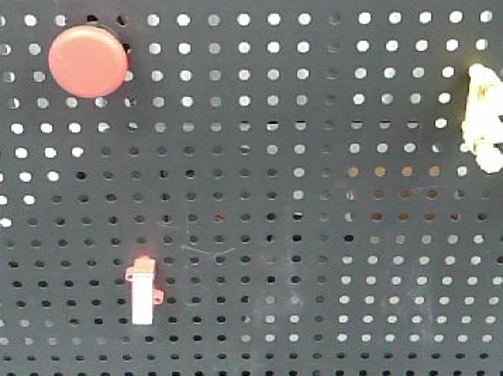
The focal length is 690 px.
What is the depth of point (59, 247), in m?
0.423
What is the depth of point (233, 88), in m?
0.380
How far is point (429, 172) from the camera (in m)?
0.404
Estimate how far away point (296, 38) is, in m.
0.366
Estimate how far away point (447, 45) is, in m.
0.369
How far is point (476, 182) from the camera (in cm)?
40.9
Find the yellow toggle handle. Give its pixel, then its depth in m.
(492, 99), 0.344 m
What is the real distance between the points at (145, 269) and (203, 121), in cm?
10.5
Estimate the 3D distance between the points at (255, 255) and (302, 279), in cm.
3.5
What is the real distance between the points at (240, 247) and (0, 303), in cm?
15.9
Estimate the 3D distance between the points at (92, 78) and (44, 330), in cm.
19.9
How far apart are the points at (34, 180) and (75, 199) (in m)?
0.026
